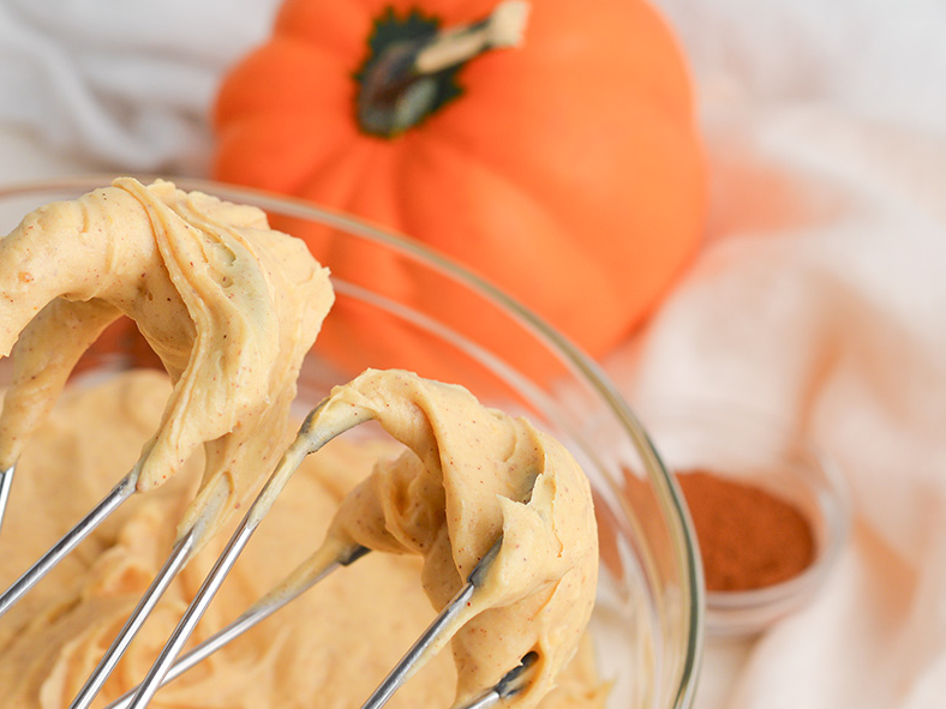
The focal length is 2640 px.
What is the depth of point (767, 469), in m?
0.51
